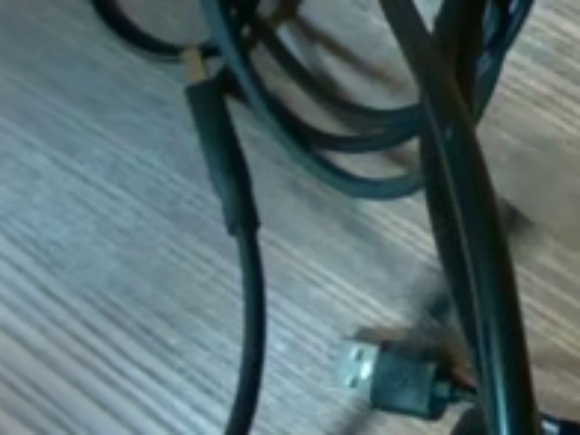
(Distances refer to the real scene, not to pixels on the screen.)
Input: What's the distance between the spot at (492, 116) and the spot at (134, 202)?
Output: 98 mm
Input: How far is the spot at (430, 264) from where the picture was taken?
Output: 211 mm
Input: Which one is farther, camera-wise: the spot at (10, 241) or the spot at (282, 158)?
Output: The spot at (10, 241)
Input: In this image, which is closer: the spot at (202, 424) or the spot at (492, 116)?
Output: The spot at (492, 116)
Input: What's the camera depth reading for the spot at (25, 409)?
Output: 286 mm
